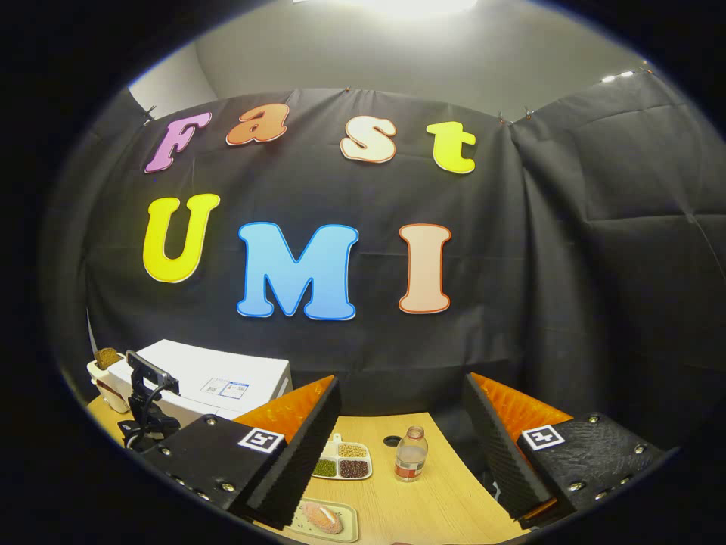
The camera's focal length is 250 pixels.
Which is nearer in depth, pixel (531, 381) or the bottle near (411, 454)?
In the depth comparison of pixel (531, 381) and the bottle near (411, 454), the closer one is the bottle near (411, 454).
Which is nearer in depth, pixel (531, 125) or pixel (246, 385)?
In the depth comparison of pixel (531, 125) and pixel (246, 385), the closer one is pixel (246, 385).
What distance is pixel (269, 233) from the camera at?
From the lens, pixel (269, 233) is about 65 cm away.
How long would a straight line from pixel (246, 385) to the bottle near (411, 454) be?
The distance from pixel (246, 385) to the bottle near (411, 454) is 35 cm.
please estimate depth for pixel (456, 445)
The camera is separated from pixel (456, 445) by 60 cm.
